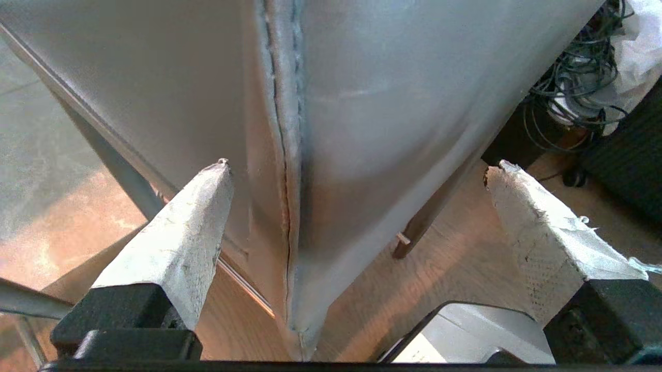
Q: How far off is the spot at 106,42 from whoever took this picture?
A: 12.1 inches.
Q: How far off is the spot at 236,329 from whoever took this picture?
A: 28.2 inches.
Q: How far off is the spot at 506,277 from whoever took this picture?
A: 34.0 inches.
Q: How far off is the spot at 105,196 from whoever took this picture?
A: 32.5 inches.
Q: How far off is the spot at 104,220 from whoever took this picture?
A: 31.1 inches.
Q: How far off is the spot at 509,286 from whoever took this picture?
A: 33.5 inches.
